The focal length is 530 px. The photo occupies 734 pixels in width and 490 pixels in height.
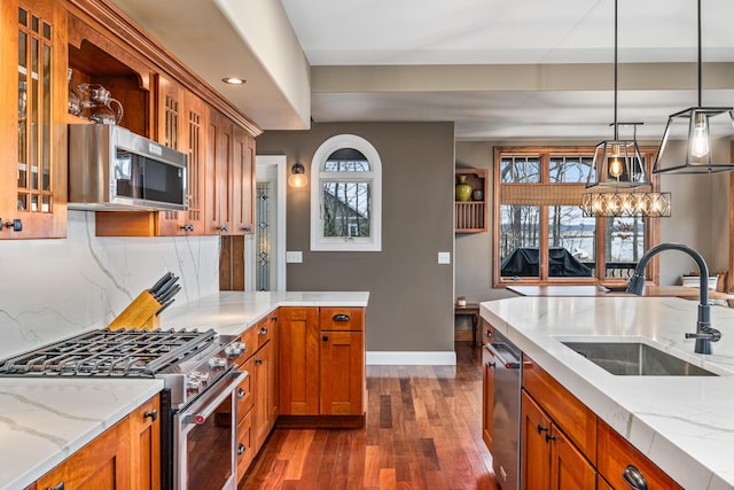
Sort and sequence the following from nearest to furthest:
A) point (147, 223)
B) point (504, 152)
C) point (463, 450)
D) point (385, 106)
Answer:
1. point (147, 223)
2. point (463, 450)
3. point (385, 106)
4. point (504, 152)

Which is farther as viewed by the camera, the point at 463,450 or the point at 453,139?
the point at 453,139

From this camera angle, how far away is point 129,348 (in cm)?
206

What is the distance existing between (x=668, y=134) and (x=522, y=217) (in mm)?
4505

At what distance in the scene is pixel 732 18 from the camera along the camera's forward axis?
340 cm

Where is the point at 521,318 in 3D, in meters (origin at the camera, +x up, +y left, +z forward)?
(-0.36, -0.75, 2.57)

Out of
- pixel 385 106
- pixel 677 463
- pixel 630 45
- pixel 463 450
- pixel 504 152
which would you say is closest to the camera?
pixel 677 463

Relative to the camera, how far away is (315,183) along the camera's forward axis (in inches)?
211

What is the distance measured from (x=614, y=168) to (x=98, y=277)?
3896mm

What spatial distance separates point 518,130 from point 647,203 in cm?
180

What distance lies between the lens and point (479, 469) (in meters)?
2.99

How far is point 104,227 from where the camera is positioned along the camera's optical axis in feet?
8.13

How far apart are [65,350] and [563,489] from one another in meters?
1.84

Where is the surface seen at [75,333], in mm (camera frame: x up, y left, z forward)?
(-386, 1277, 2320)

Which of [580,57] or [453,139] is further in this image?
[453,139]

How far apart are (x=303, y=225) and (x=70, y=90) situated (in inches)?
134

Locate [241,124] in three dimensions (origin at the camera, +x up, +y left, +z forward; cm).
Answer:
(86, 90, 379)

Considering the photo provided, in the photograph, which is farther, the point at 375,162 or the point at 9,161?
the point at 375,162

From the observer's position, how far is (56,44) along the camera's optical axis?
166 centimetres

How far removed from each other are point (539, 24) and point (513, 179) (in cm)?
330

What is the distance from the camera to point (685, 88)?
4.21 m

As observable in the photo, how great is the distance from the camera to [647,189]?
6578 millimetres

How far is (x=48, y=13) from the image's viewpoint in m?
1.63
